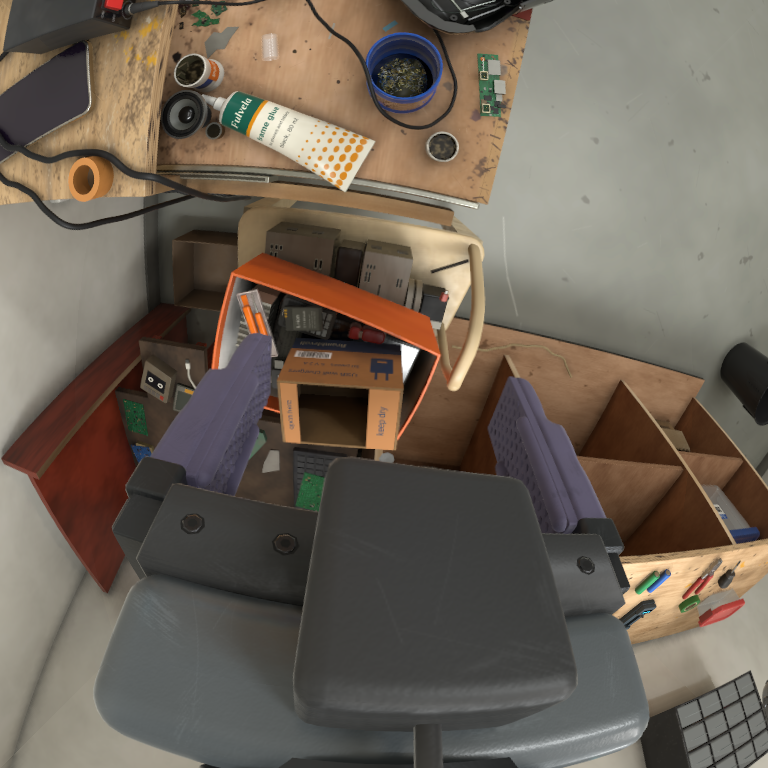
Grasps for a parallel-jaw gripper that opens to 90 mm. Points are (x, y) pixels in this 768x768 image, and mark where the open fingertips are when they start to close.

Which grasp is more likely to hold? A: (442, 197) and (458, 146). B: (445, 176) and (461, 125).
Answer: B

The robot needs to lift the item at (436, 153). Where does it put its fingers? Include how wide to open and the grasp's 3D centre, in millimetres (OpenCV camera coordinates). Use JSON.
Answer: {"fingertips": [[431, 173], [454, 122]], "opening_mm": 53, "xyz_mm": [52, -210, 303]}

